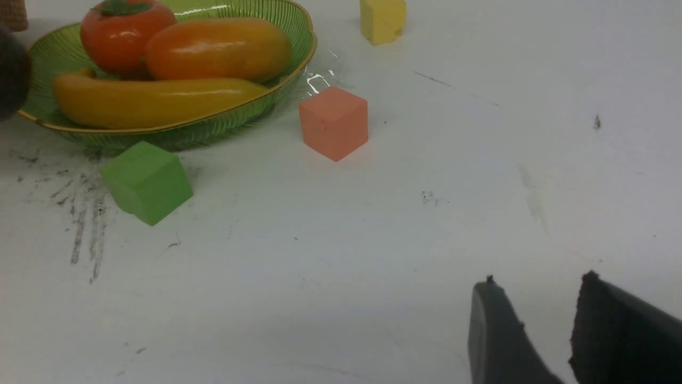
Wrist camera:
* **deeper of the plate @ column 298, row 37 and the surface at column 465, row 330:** the plate @ column 298, row 37
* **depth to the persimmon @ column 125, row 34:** 394 mm
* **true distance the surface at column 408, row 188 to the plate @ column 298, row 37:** 196 mm
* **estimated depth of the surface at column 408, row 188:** 322 mm
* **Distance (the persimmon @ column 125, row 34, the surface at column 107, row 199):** 149 mm
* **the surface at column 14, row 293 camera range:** 281 mm
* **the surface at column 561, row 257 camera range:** 272 mm
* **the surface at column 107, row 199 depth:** 332 mm
